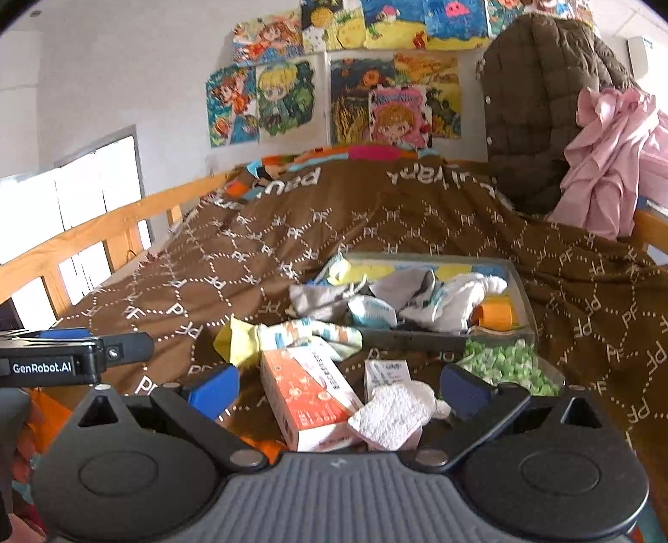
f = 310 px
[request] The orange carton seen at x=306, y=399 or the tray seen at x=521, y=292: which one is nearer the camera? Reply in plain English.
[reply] Between the orange carton seen at x=306, y=399 and the tray seen at x=521, y=292, the one closer to the camera is the orange carton.
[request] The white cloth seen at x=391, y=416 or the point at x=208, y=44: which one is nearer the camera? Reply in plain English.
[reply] Between the white cloth seen at x=391, y=416 and the point at x=208, y=44, the one closer to the camera is the white cloth seen at x=391, y=416.
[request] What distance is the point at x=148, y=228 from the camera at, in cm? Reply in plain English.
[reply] From where the picture was taken, the point at x=148, y=228 is about 154.2 centimeters away.
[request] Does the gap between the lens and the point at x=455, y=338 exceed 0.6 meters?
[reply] no
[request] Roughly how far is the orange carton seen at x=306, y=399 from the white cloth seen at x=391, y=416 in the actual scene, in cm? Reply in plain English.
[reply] The orange carton seen at x=306, y=399 and the white cloth seen at x=391, y=416 are 8.3 centimeters apart.
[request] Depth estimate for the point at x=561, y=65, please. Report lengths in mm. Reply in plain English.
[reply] The distance between the lens and the point at x=561, y=65 is 525 millimeters.
